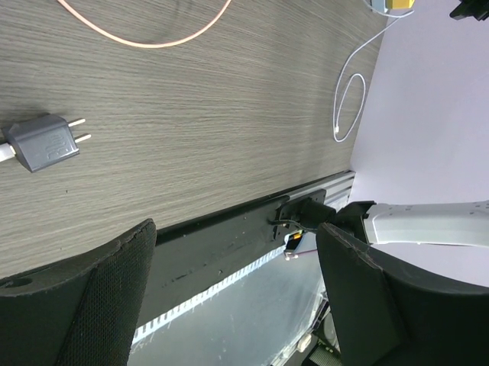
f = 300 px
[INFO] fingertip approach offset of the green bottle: Not in this picture
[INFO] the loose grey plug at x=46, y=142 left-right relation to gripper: Left
